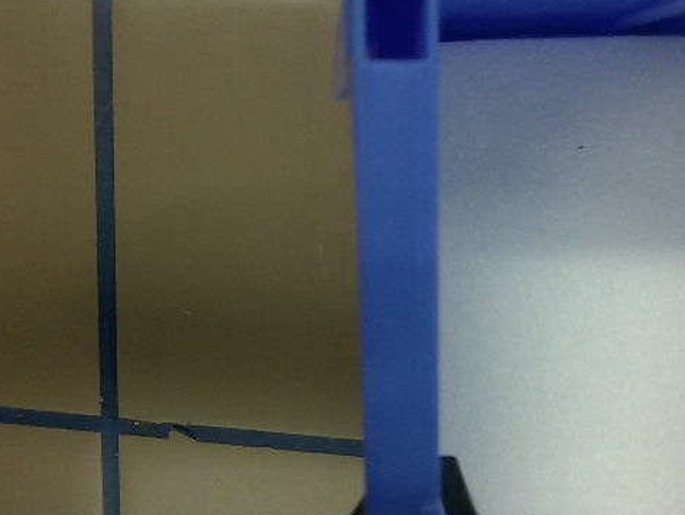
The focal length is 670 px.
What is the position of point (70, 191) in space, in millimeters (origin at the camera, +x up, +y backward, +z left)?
(35, -363, 145)

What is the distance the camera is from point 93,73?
0.350 m

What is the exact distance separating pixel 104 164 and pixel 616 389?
28.6cm

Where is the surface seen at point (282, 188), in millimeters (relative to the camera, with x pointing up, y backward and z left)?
(36, -349, 31)

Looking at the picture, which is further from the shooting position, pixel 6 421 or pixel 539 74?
pixel 6 421

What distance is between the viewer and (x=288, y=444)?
0.375m

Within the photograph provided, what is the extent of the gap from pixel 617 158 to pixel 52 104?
0.934 feet

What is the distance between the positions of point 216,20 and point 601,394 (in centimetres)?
26.6

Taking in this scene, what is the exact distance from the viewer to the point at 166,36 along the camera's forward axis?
342mm

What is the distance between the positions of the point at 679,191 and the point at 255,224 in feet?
0.683

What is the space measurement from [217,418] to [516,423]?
16.4 cm

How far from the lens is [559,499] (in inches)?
13.21

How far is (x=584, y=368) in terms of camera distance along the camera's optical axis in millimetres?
321

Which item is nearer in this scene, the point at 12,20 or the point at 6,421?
the point at 12,20

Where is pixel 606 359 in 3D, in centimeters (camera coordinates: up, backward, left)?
(-4.9, -31.9, -12.8)

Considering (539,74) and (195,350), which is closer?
(539,74)

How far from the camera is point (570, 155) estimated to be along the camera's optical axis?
0.992 ft

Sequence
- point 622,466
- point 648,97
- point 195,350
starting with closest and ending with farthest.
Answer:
point 648,97, point 622,466, point 195,350

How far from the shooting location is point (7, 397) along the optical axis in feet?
1.277

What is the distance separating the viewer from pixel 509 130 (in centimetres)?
30.2

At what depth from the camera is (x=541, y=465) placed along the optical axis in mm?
333

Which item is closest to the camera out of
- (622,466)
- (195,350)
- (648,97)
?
(648,97)

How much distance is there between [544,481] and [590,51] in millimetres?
209
